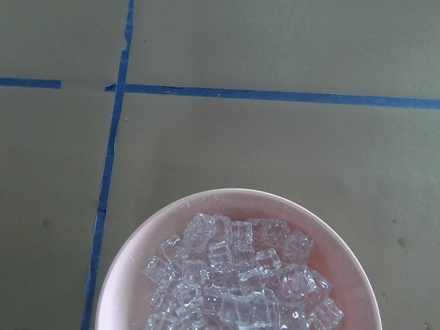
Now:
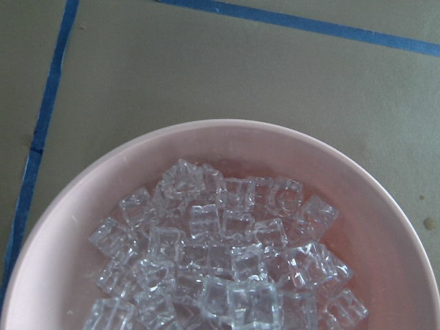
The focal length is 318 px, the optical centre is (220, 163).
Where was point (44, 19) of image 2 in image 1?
[100, 117]
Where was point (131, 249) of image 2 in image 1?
[171, 277]
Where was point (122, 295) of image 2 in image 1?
[167, 311]
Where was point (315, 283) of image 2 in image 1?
[302, 294]
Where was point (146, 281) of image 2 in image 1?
[182, 299]
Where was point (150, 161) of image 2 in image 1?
[176, 217]
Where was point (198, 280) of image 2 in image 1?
[218, 297]
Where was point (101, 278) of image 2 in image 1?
[152, 299]
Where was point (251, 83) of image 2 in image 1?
[249, 146]
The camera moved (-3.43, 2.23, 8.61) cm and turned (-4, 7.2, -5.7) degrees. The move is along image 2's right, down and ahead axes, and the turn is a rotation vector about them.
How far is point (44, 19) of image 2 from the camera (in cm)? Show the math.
In image 1: (100, 117)
Lens distortion: small
Corrected for the turn = (100, 117) rotated by (4, -7.2, 5.7) degrees = (57, 76)
Shift in y = 76 − 19 = 57 px
Pixels from centre = 76 − 163 = -87 px
Depth = (focal length × move down − pixels from centre × move ahead) / shift = (318 × 2.23 − (-87) × 8.61) / 57 = (709.14 − (-749.07)) / 57 = 1458.21 / 57 = 25.6 cm
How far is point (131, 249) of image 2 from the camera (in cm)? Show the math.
In image 1: (171, 277)
Lens distortion: small
Corrected for the turn = (171, 277) rotated by (4, -7.2, 5.7) degrees = (120, 248)
Shift in x = 120 − 131 = -11 px
Pixels from centre = 120 − 220 = -100 px
Depth = (focal length × move right − pixels from centre × move ahead) / shift = (318 × (-3.43) − (-100) × 8.61) / (-11) = (-1090.74 − (-861)) / (-11) = -229.74 / (-11) = 20.9 cm
